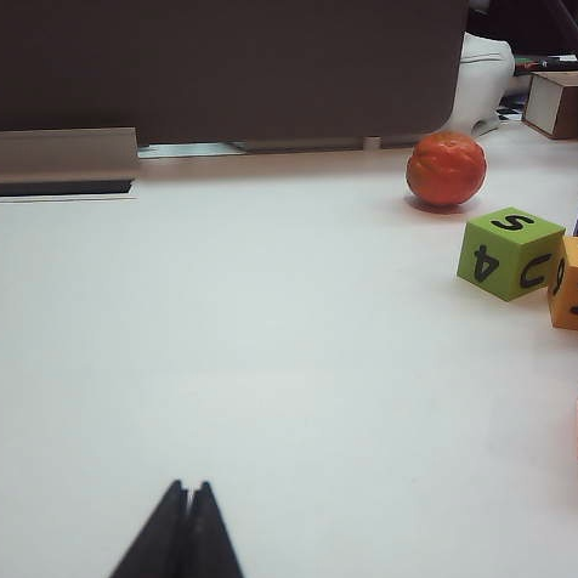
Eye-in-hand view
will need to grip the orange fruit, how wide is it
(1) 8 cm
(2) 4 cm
(1) 8 cm
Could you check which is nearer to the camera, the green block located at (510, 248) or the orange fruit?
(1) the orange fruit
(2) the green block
(2) the green block
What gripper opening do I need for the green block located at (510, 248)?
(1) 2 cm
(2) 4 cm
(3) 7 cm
(3) 7 cm
